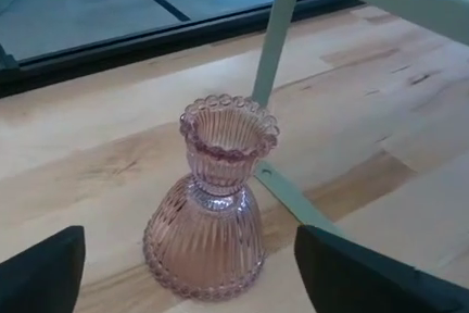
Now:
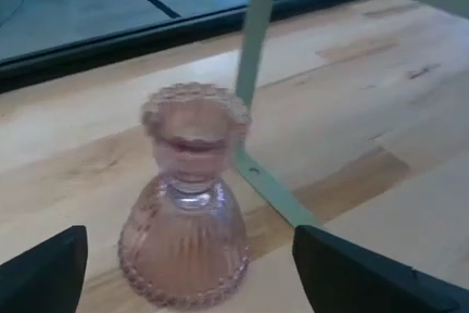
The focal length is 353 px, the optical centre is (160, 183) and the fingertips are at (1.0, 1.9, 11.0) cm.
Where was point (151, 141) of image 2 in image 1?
[188, 149]
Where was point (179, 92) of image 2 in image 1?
[212, 104]
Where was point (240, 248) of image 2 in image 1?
[258, 245]
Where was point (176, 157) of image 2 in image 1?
[211, 164]
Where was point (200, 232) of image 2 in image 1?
[223, 230]
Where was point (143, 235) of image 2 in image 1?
[171, 232]
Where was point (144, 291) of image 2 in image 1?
[169, 284]
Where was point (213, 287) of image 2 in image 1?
[233, 281]
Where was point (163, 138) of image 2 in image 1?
[203, 148]
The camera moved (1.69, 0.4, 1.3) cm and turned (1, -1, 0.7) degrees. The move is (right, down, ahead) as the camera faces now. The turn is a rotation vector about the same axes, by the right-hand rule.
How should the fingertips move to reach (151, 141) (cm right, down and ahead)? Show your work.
In image 1: (188, 149)
Lens distortion: small
With the camera's turn undone = (188, 149) rotated by (-1, 1, -0.7) degrees = (194, 155)
Disparity in x = 194 - 151 = 43 px
Pixels from centre = 194 - 160 = 34 px
Depth = (focal length * move right - pixels from centre * move ahead) / disparity = (353 * 1.69 - 34 * 1.3) / 43 = (596.57 - 44.2) / 43 = 552.37 / 43 = 12.8 cm
Right of the camera = (x - centre x) * depth / focal length = (151 - 160) * 12.8 / 353 = -0.3 cm
Down from the camera = (y - centre y) * depth / focal length = (141 - 183) * 12.8 / 353 = -1.5 cm
Offset = (right, down, depth) - fingertips = (-0.3, -1.5, 12.8) - (1.0, 1.9, 11.0) = (-1.3, -3.4, 1.8) cm
Would closing now pinch that exact spot? no
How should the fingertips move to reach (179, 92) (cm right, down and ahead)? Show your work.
In image 1: (212, 104)
Lens distortion: small
With the camera's turn undone = (212, 104) rotated by (-1, 1, -0.7) degrees = (217, 110)
Disparity in x = 217 - 179 = 38 px
Pixels from centre = 217 - 160 = 57 px
Depth = (focal length * move right - pixels from centre * move ahead) / disparity = (353 * 1.69 - 57 * 1.3) / 38 = (596.57 - 74.1) / 38 = 522.47 / 38 = 13.7 cm
Right of the camera = (x - centre x) * depth / focal length = (179 - 160) * 13.7 / 353 = 0.7 cm
Down from the camera = (y - centre y) * depth / focal length = (92 - 183) * 13.7 / 353 = -3.5 cm
Offset = (right, down, depth) - fingertips = (0.7, -3.5, 13.7) - (1.0, 1.9, 11.0) = (-0.3, -5.4, 2.7) cm
Would closing now pinch that exact spot? no
